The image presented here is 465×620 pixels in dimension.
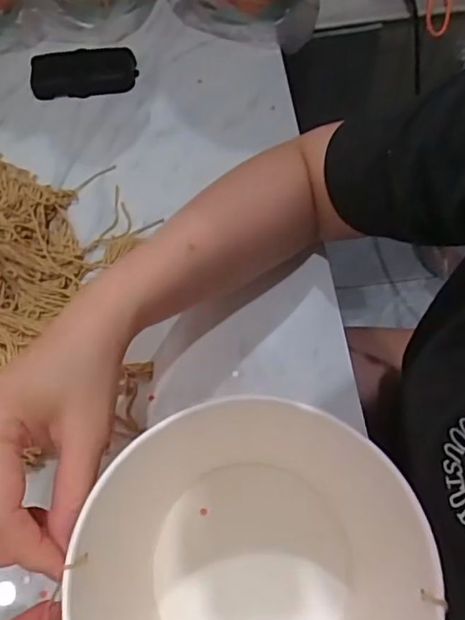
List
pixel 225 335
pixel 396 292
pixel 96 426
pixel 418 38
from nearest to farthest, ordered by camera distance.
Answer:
pixel 96 426 < pixel 225 335 < pixel 418 38 < pixel 396 292

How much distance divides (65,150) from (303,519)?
0.399 metres

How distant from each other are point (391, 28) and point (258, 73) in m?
0.256

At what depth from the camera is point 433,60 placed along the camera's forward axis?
718 mm

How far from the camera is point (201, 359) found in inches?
17.34

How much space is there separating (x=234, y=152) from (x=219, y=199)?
0.534 ft

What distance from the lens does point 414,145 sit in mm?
332

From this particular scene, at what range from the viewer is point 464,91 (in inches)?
12.44

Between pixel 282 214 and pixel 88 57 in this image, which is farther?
pixel 88 57

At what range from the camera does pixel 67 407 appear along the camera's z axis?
277 millimetres

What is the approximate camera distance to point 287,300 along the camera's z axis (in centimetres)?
46.5

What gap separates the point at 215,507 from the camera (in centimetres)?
38.6

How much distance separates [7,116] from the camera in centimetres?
56.0

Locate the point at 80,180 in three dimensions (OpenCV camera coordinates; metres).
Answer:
(-0.144, -0.123, 0.524)

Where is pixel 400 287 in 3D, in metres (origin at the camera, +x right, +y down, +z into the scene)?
(0.339, -0.046, 1.124)

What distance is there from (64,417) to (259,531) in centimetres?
17.3

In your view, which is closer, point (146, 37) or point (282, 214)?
point (282, 214)

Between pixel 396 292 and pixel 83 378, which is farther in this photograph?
pixel 396 292

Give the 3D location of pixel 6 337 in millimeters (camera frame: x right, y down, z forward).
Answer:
(-167, 20, 415)

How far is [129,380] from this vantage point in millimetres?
437

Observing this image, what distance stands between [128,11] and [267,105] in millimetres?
197

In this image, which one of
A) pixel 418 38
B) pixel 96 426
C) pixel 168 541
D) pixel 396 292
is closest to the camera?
pixel 96 426

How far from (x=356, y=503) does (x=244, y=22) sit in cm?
47.8
